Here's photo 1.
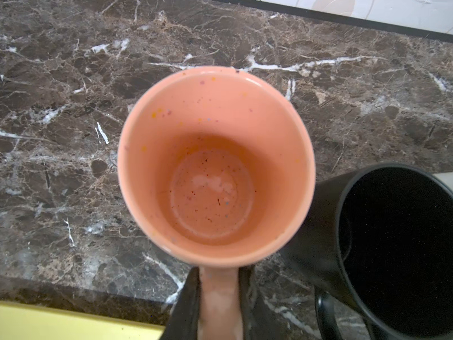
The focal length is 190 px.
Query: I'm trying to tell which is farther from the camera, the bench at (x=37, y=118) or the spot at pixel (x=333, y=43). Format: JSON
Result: {"estimate": "spot at pixel (x=333, y=43)"}
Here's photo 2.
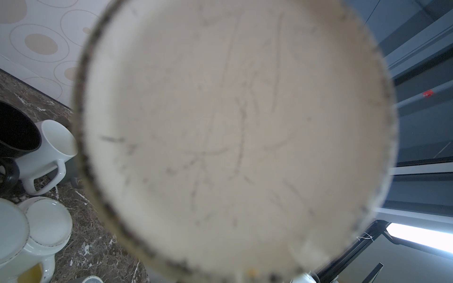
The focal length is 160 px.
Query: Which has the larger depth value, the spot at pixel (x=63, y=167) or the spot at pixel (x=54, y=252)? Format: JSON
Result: {"estimate": "spot at pixel (x=63, y=167)"}
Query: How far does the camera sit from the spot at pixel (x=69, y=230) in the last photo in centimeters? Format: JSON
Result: {"estimate_cm": 25.5}
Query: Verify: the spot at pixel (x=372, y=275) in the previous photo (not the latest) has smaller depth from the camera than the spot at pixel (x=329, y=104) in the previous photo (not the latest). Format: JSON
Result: {"estimate": true}
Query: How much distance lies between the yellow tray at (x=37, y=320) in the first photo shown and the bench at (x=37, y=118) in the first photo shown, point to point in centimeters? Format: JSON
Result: {"estimate_cm": 17.9}
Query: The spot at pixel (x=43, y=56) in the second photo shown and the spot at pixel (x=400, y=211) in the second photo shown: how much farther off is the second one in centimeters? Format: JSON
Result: {"estimate_cm": 142.0}
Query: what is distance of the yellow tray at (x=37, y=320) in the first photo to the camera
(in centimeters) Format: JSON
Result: {"estimate_cm": 15.5}
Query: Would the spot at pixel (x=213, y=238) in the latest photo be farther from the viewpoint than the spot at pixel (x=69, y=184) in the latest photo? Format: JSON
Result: {"estimate": false}
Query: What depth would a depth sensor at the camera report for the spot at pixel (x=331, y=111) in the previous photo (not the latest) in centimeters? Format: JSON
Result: {"estimate_cm": 22.3}
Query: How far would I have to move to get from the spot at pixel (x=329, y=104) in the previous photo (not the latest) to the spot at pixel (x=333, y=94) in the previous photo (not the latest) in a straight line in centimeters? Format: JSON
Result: {"estimate_cm": 1.4}
